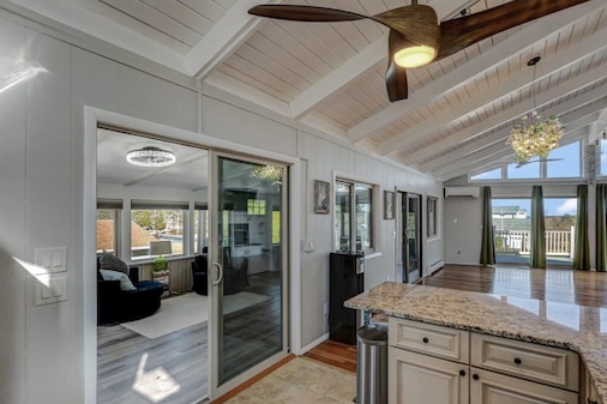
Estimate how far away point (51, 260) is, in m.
1.604
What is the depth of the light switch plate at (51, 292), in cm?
160.3
